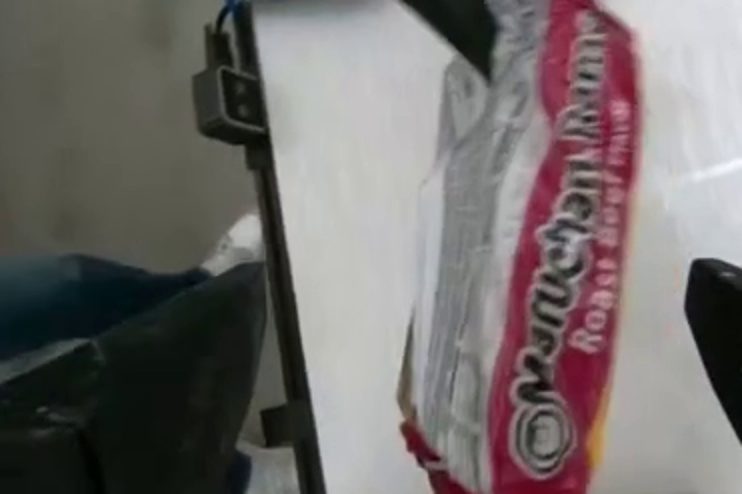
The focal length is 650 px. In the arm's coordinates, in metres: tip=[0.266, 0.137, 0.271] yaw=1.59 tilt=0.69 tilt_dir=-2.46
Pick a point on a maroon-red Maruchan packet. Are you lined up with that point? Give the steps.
Maroon-red Maruchan packet: pixel (527, 189)
Going straight down, the gripper lands at: (520, 285)
Gap right in the image ≈ 0.000 m
Gap up in the image ≈ 0.021 m
Image right, in the arm's axes = (cos(yaw), sin(yaw)) = (cos(1.59), sin(1.59)) = (-0.019, 1.000)
Image up, in the arm's axes = (-sin(yaw), cos(yaw)) = (-1.000, -0.019)
Move = gap right × image right + gap up × image up = 0.000 × (-0.019, 1.000) + 0.021 × (-1.000, -0.019) = (-0.021, 0.000) m
New position = tip + move = (0.266, 0.137) + (-0.021, 0.000) = (0.245, 0.137) m
Distance to move = √((-0.021)² + 0.000²) = 0.021 m
Lined up (within 0.02 m)? 0.021 ≥ 0.02, so no
